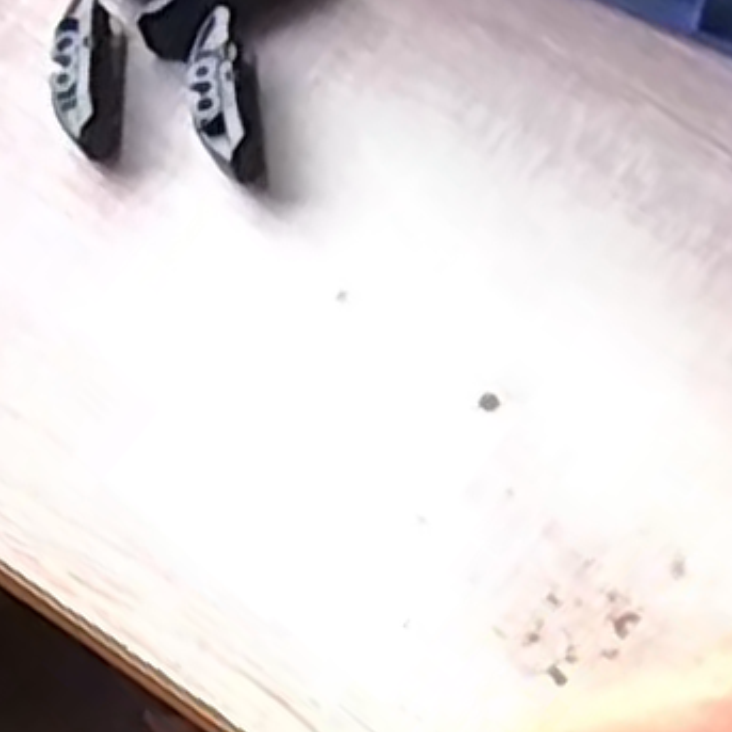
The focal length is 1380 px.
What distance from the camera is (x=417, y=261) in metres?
0.496

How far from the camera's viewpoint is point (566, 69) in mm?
541

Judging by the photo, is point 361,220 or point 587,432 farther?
point 361,220

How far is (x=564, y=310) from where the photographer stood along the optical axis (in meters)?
0.485

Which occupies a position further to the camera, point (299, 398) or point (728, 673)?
point (299, 398)

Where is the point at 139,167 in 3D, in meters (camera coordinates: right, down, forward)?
(-0.083, -0.072, 0.514)

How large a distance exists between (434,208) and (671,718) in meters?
0.232

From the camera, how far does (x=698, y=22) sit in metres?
0.530

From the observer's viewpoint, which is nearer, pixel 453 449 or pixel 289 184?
pixel 453 449

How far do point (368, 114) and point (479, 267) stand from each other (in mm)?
79

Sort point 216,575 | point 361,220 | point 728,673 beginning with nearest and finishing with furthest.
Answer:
1. point 728,673
2. point 216,575
3. point 361,220

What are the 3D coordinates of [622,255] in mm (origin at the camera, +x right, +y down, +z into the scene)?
(89, -38, 496)

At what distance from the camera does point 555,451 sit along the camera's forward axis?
456 mm

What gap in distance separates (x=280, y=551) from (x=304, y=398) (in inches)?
2.21

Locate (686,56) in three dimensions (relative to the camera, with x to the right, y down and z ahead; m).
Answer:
(0.118, -0.113, 0.537)

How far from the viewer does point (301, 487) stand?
0.445 m

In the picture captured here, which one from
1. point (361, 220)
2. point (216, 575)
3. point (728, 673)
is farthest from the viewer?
point (361, 220)

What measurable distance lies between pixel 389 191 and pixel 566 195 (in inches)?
2.50

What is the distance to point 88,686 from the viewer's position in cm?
123.1

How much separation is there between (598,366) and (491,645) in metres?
0.108

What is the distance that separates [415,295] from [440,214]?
3.6cm

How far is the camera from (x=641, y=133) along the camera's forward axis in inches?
20.61

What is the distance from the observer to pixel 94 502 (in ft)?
1.469
